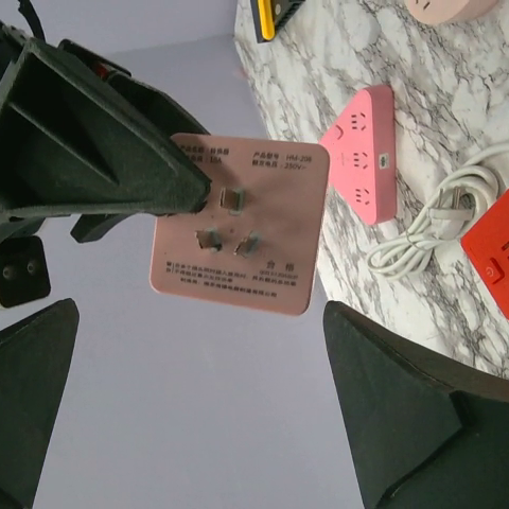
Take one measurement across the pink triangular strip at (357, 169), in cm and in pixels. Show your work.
True size: about 13.8 cm
Edges: (355, 94), (359, 216)
Size in pixels = sqrt((359 - 355)^2 + (216 - 94)^2) = 122 px
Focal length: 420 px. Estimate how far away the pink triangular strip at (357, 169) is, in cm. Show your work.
Depth = focal length * true size / size in pixels = 420 * 13.8 / 122 = 47.5 cm
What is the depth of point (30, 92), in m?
0.150
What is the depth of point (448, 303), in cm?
42.9
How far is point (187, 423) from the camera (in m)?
0.679
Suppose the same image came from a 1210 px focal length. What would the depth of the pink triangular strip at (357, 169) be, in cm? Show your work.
Depth = focal length * true size / size in pixels = 1210 * 13.8 / 122 = 136.9 cm
